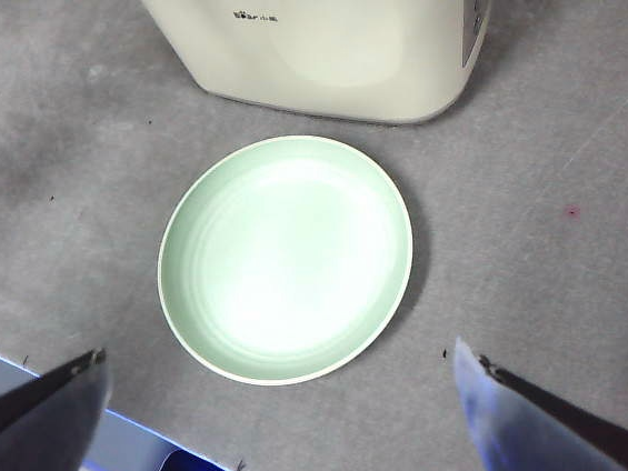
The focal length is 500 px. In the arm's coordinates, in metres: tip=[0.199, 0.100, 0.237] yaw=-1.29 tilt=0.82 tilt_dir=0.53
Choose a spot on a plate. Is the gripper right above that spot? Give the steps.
Plate: at (283, 256)
Going straight down, the gripper lands at: (371, 438)
Error right in the picture ≈ -0.059 m
Error up in the picture ≈ 0.137 m
Picture right, in the arm's axes = (cos(yaw), sin(yaw)) = (cos(-1.29), sin(-1.29)) = (0.277, -0.961)
Picture up, in the arm's axes = (-sin(yaw), cos(yaw)) = (0.961, 0.277)
Move = error right × picture right + error up × picture up = -0.059 × (0.277, -0.961) + 0.137 × (0.961, 0.277) = (0.115, 0.095) m
Target = tip + move = (0.199, 0.100) + (0.115, 0.095) = (0.314, 0.195) m
Length of the move = √(0.115² + 0.095²) = 0.149 m
Lined up (within 0.02 m)? 0.149 ≥ 0.02, so no
